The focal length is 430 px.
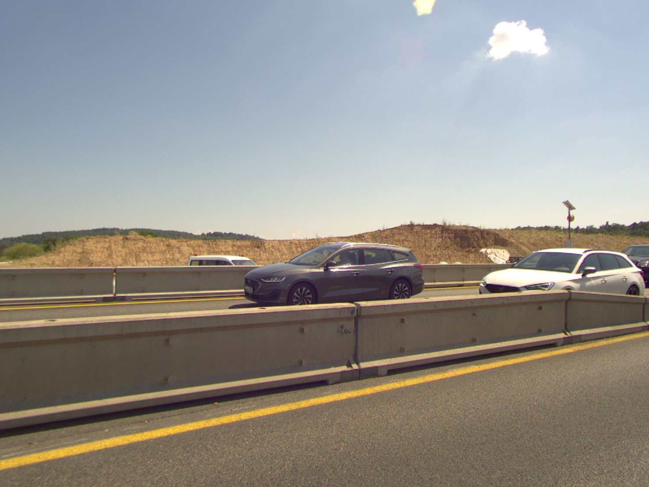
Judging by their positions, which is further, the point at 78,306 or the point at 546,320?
the point at 78,306

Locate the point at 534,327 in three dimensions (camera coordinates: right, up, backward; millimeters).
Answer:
(3134, -1201, -6486)

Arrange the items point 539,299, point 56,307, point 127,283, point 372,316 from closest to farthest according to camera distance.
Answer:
1. point 372,316
2. point 539,299
3. point 56,307
4. point 127,283

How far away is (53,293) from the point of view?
966 cm

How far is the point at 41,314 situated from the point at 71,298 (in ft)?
7.22

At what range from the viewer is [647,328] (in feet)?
25.9

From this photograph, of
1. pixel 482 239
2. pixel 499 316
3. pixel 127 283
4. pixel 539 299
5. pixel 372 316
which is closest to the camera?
pixel 372 316

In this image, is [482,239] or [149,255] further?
[482,239]

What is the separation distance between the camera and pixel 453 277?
1596cm

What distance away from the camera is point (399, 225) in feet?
223

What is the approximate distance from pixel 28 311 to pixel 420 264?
8.68 metres

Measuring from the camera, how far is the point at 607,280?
9.70 meters

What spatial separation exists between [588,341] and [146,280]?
9429 millimetres

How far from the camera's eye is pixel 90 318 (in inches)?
305

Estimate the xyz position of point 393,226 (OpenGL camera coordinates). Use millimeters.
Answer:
(10836, 2531, -67603)

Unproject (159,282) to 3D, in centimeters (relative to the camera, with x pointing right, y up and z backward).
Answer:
(-419, -94, -1080)

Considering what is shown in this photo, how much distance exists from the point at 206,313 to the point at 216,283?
9.83 feet

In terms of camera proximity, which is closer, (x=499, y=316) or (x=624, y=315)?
(x=499, y=316)

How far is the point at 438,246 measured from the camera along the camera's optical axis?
62847 mm

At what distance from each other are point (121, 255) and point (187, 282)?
43.2 meters

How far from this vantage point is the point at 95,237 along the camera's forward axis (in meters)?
50.7

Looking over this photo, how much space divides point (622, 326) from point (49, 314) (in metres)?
10.4

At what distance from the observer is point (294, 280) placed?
369 inches
